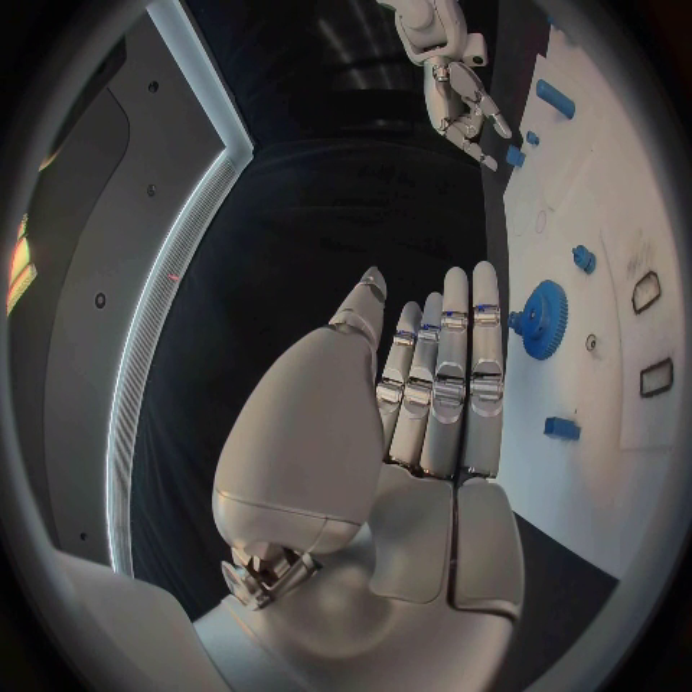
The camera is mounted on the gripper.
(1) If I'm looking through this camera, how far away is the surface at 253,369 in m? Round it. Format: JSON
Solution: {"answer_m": 0.64}
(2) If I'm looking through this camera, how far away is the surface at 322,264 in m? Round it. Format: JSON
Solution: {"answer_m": 0.67}
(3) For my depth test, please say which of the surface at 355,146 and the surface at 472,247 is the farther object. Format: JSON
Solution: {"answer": "surface at 355,146"}
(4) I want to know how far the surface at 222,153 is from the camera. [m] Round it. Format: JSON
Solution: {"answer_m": 0.94}
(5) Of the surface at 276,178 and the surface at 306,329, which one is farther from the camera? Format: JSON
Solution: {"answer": "surface at 276,178"}
